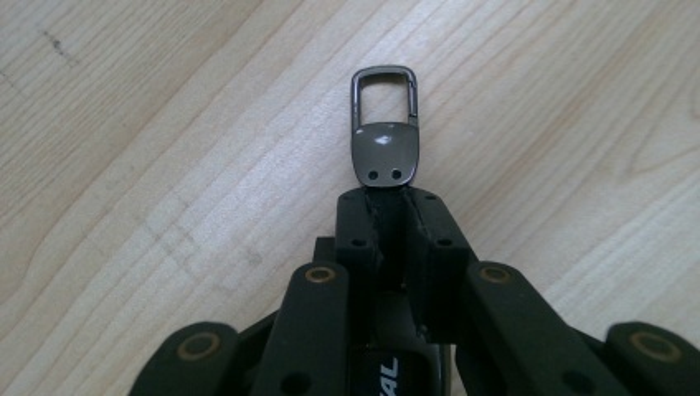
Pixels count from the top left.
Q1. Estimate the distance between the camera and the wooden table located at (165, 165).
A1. 12.7 cm

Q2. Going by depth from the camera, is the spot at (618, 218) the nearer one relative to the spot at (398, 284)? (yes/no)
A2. no

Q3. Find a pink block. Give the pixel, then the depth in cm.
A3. pink block not found

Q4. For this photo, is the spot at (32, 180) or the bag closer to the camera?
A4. no bag visible

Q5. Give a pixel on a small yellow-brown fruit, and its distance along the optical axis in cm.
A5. no small yellow-brown fruit in this image

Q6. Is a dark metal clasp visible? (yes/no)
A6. yes

